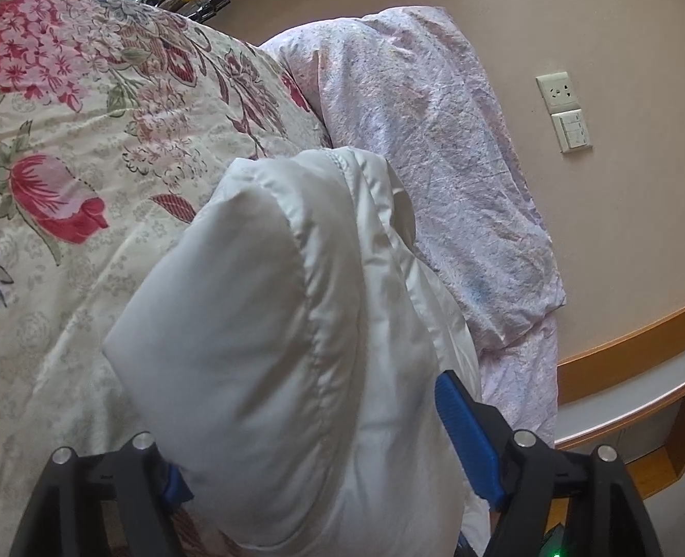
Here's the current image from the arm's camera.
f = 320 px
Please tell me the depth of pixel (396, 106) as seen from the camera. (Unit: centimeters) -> 40.5 cm
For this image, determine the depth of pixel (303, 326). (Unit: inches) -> 3.8 in
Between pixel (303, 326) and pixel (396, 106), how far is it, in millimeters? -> 415 mm
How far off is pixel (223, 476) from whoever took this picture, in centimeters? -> 7.3 cm
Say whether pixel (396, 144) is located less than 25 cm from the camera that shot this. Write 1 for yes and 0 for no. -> 0
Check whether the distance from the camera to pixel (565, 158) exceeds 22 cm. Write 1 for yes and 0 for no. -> 1
